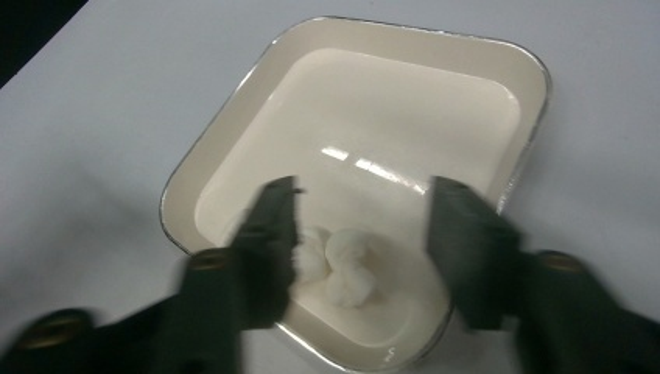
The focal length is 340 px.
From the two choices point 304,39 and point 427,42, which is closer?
point 427,42

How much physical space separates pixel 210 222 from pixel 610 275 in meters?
0.172

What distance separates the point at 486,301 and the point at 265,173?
132mm

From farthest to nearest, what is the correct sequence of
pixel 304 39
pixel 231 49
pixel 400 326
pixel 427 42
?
pixel 231 49, pixel 304 39, pixel 427 42, pixel 400 326

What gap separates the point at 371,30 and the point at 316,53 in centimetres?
4.1

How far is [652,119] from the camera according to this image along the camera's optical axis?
0.132 metres

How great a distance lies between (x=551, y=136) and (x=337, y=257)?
0.105 meters

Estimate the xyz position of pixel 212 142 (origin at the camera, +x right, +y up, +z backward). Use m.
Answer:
(-0.066, 0.025, -0.189)

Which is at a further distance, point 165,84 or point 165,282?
point 165,84

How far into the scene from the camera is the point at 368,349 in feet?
0.419

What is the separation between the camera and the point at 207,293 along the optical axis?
0.060 meters

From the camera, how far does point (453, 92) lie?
0.165m

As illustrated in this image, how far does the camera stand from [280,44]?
0.203 meters

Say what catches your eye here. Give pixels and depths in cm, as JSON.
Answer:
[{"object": "tray", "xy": [537, 100], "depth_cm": 13.5}]

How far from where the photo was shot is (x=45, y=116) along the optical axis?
295 mm

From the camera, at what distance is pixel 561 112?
14.5cm

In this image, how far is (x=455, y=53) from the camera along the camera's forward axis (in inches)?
6.42

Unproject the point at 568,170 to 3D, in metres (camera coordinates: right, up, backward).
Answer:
(0.095, 0.006, -0.134)
